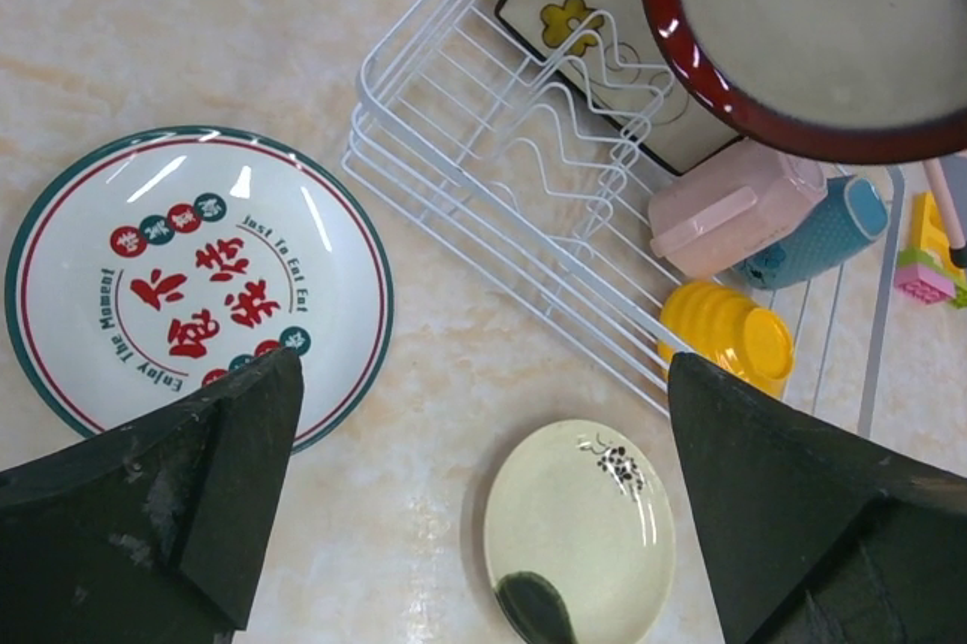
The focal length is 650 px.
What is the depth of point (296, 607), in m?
0.347
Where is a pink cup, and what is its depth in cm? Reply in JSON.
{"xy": [733, 202], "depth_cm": 45.0}
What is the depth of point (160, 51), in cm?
40.5
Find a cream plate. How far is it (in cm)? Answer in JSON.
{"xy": [576, 526], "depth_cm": 43.5}
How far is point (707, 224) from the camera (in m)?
0.452
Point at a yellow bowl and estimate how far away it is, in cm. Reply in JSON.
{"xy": [733, 338], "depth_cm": 46.3}
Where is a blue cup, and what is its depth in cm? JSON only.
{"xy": [816, 226], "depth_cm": 49.4}
